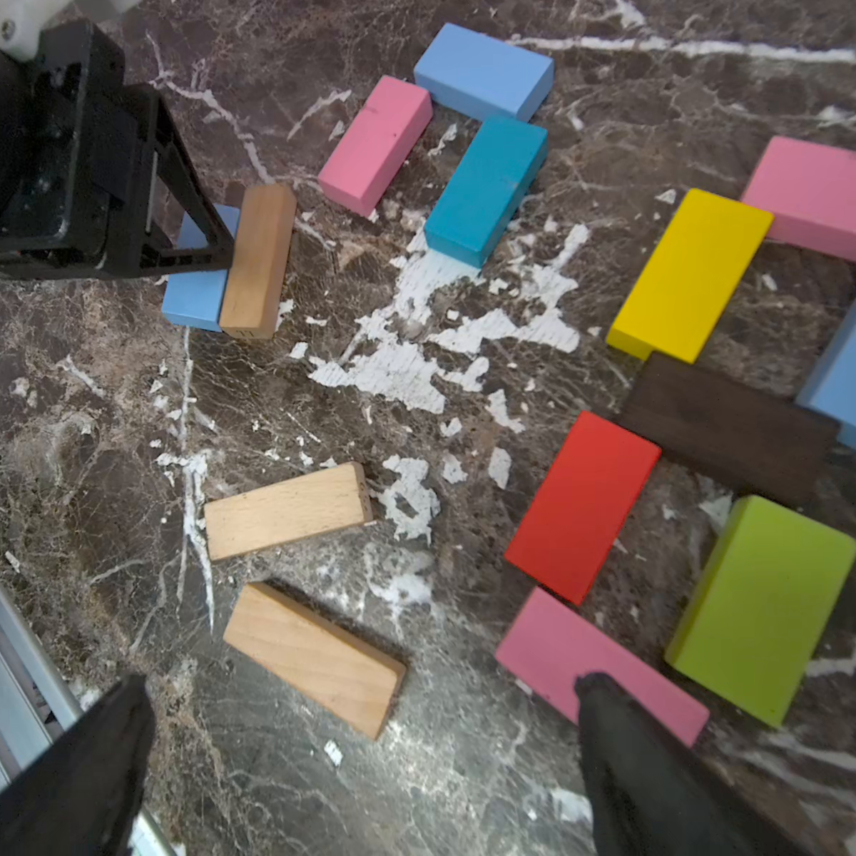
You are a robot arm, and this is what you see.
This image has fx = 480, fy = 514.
required lateral move for the teal brick at <486, 188>: right
finger-to-base pink block gap (millimetres): 102
pre-approach gripper alignment for the blue brick at <486, 70> (millimetres): right: 56 / up: 128
TCP advance needed to reach the pink brick at <374, 145> (millimetres): 207
the teal brick at <486, 188> forward offset from the gripper tips along the gripper's pointing direction (millimetres): 173
remaining end effector advance to the blue brick at <486, 70> (millimetres): 210
